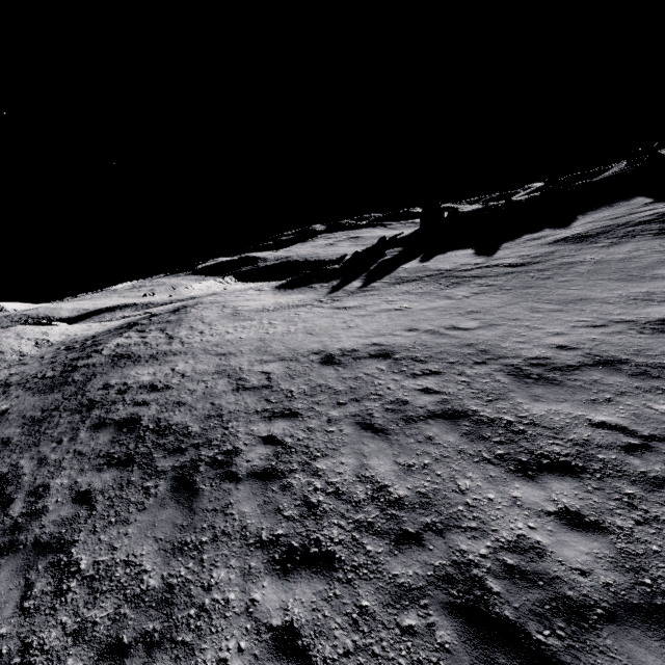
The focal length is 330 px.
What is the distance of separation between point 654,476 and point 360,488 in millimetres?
4484

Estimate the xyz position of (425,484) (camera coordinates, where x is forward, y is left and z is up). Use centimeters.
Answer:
(575, -161, -263)

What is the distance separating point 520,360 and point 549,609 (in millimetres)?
6371

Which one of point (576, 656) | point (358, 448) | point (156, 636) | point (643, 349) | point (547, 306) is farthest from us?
point (547, 306)

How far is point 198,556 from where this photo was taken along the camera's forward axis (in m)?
5.34

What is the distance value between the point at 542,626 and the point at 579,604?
1.67 feet

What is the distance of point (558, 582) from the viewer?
13.1 feet

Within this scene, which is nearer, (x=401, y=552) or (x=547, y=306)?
(x=401, y=552)

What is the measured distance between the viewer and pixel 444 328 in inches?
497

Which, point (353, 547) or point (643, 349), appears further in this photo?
point (643, 349)

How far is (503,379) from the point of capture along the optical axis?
832cm

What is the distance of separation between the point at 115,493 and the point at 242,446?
273 centimetres

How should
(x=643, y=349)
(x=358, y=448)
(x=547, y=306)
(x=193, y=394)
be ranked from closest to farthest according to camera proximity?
1. (x=358, y=448)
2. (x=643, y=349)
3. (x=193, y=394)
4. (x=547, y=306)

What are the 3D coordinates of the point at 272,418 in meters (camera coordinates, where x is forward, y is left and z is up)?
(8.74, 1.57, -2.25)

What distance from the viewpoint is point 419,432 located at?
7.05 metres

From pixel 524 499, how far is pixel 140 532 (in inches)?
258

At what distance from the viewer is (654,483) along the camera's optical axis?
4883 mm

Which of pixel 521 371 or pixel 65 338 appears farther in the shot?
pixel 65 338

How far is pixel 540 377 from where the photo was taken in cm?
804

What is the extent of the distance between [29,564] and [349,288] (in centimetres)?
2262

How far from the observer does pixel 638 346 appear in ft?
27.5

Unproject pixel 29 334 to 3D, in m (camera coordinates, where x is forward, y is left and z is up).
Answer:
(32.25, 29.38, -0.15)

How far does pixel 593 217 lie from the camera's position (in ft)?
91.5
